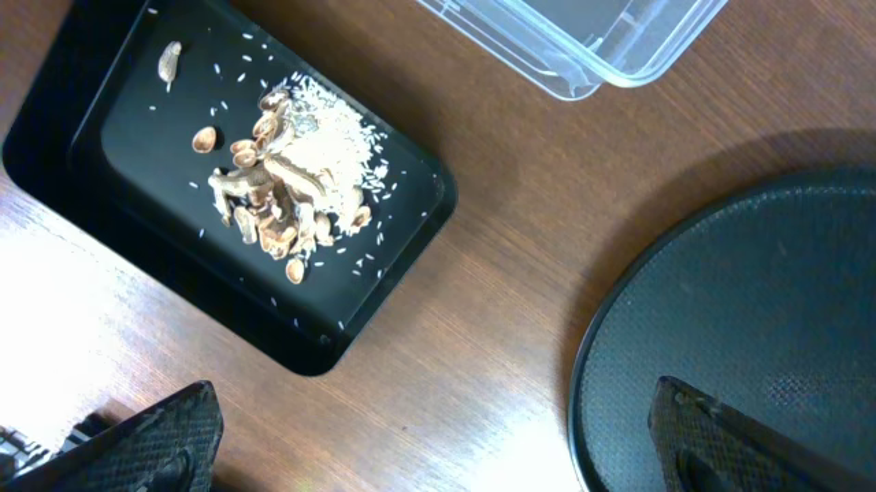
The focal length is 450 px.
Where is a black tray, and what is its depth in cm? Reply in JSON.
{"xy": [99, 156], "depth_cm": 33.5}
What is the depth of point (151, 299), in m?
0.361
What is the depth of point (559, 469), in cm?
38.3
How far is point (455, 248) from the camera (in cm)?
34.3
